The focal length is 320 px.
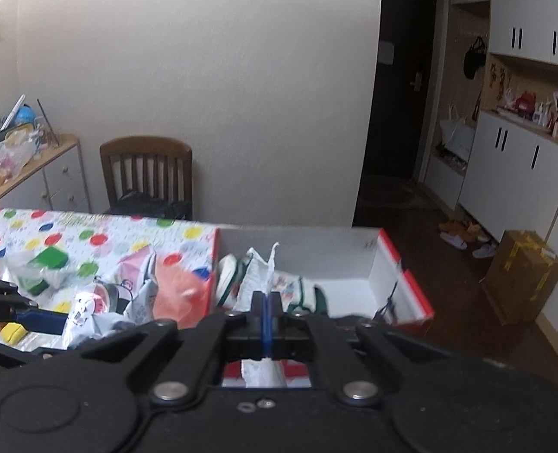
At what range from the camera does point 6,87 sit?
95.5 centimetres

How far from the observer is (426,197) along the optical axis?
2839 millimetres

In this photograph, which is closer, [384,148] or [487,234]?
[487,234]

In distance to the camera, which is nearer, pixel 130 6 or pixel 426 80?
pixel 130 6

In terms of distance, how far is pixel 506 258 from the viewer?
1470mm

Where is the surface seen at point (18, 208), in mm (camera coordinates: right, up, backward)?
(-887, 61, -832)

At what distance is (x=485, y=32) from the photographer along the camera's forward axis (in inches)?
81.70

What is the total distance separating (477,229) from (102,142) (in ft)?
8.413

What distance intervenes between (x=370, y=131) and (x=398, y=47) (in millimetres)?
878

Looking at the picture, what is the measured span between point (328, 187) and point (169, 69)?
33.72 inches

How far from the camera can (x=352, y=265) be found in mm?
564

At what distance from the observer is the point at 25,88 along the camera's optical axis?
41.88 inches

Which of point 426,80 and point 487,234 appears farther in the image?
point 426,80

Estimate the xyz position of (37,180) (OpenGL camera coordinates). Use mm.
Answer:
(-892, 171, -936)

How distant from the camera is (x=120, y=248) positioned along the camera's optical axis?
0.613 meters

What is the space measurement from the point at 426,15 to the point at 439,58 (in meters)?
0.455

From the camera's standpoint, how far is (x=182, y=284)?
41.3 centimetres

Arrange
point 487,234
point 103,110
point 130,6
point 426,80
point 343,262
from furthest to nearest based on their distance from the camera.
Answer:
point 426,80
point 487,234
point 103,110
point 130,6
point 343,262

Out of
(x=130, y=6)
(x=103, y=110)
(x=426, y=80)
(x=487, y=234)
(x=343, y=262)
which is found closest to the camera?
(x=343, y=262)

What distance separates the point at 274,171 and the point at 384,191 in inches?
69.81

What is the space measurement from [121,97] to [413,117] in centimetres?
264.5

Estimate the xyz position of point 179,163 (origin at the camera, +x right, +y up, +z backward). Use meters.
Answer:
(-0.408, 0.257, -1.256)

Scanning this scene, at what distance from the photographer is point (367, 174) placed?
3.073 m
